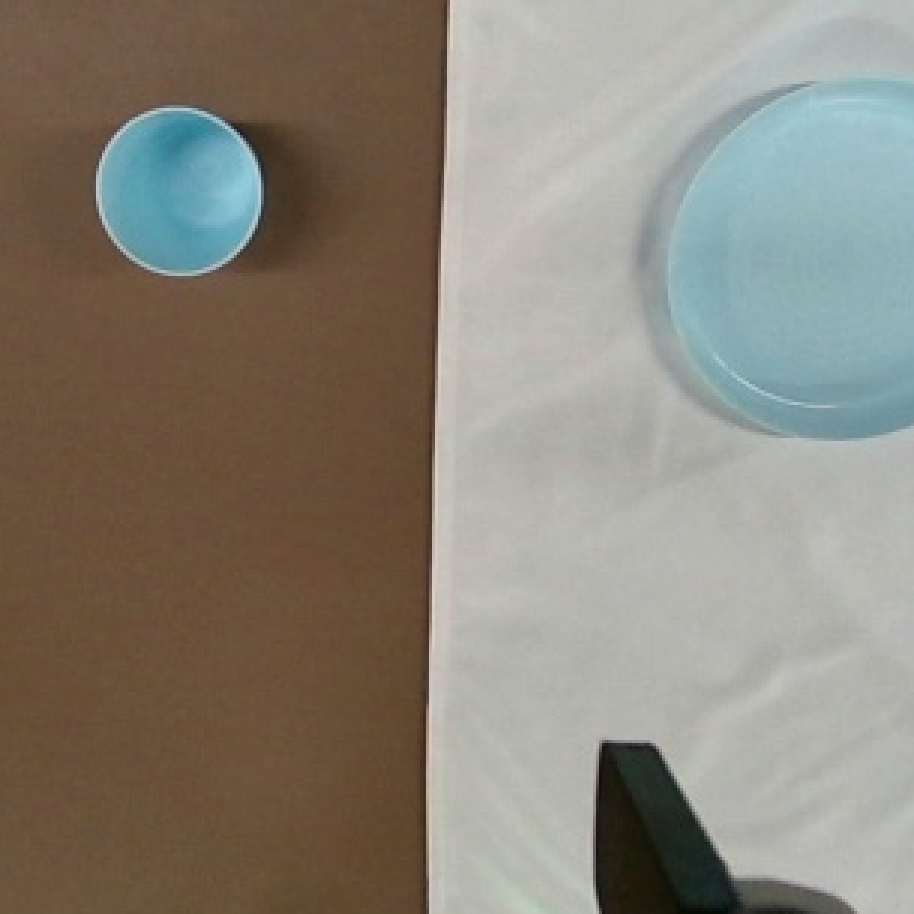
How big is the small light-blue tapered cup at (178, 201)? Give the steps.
Actual size ≈ 8.4 cm
Edge pixels: (178, 106), (178, 277)
Apparent size = 277 − 106 = 171 px
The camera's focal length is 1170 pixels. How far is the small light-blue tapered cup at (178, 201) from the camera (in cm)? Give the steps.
Distance = focal length × actual size / apparent size = 1170 × 8.4 / 171 = 57.5 cm
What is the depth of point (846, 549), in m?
0.630
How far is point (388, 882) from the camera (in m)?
0.691
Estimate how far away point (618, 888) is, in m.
0.138
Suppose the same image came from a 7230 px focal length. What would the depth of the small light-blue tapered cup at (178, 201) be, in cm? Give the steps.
Distance = focal length × actual size / apparent size = 7230 × 8.4 / 171 = 355.2 cm
